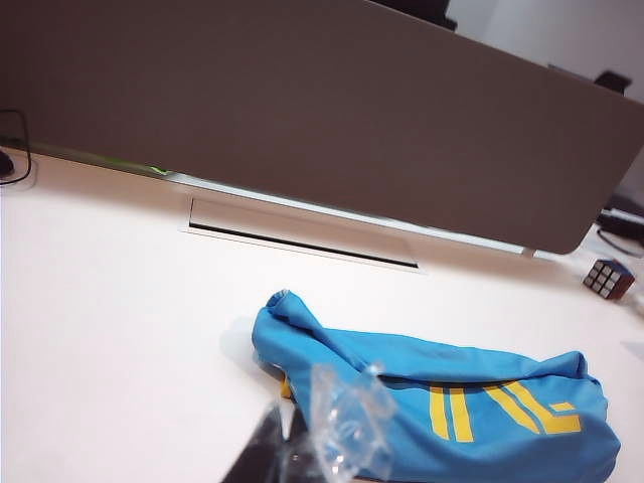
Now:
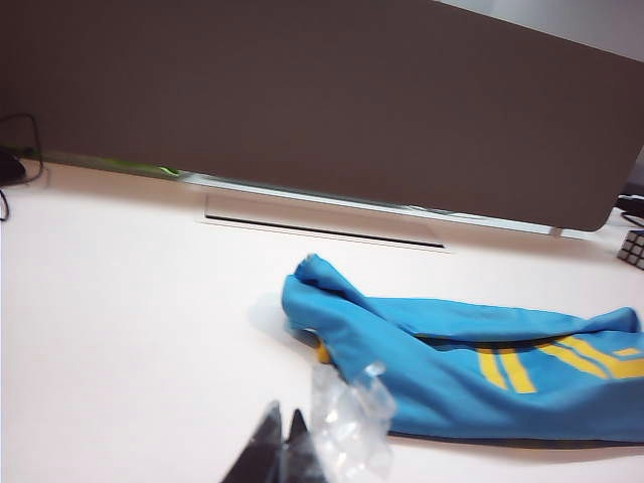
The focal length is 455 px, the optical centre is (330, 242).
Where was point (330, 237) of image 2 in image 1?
[309, 253]
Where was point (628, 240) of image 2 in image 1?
[595, 269]
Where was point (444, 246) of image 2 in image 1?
[418, 265]
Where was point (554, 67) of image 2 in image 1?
[543, 101]
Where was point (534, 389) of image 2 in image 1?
[472, 439]
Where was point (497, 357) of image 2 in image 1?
[447, 398]
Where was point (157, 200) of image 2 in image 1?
[143, 204]
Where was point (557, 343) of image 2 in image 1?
[504, 388]
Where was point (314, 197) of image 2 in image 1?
[299, 203]
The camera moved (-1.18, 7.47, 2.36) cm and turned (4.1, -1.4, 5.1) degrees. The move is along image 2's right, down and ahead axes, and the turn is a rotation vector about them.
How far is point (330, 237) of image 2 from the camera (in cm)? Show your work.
In image 1: (309, 253)
Lens distortion: small
Corrected for the turn = (309, 253) rotated by (-4.1, 1.4, -5.1) degrees = (323, 287)
Disparity in y = 287 − 237 = 50 px
Pixels from centre = 287 − 242 = 45 px
Depth = (focal length × move down − pixels from centre × move ahead) / disparity = (455 × 7.47 − 45 × 2.36) / 50 = (3398.85 − 106.2) / 50 = 3292.65 / 50 = 65.9 cm
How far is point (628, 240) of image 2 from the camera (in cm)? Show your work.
In image 1: (595, 269)
Lens distortion: small
Corrected for the turn = (595, 269) rotated by (-4.1, 1.4, -5.1) degrees = (614, 278)
Disparity in y = 278 − 240 = 38 px
Pixels from centre = 278 − 242 = 36 px
Depth = (focal length × move down − pixels from centre × move ahead) / disparity = (455 × 7.47 − 36 × 2.36) / 38 = (3398.85 − 84.96) / 38 = 3313.89 / 38 = 87.2 cm
